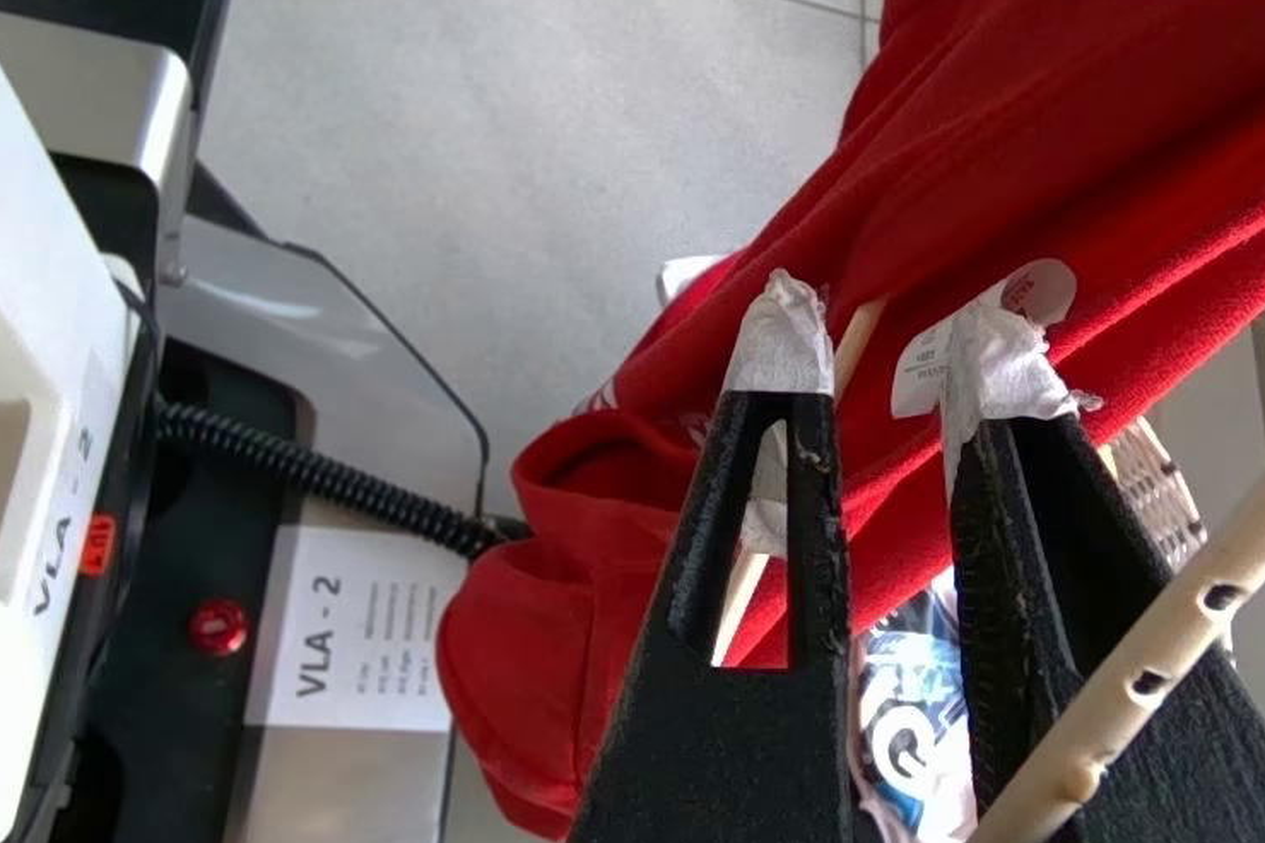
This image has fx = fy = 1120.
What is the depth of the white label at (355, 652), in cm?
57.4
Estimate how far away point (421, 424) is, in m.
0.634
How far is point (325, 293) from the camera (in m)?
0.657
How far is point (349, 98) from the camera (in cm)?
96.7
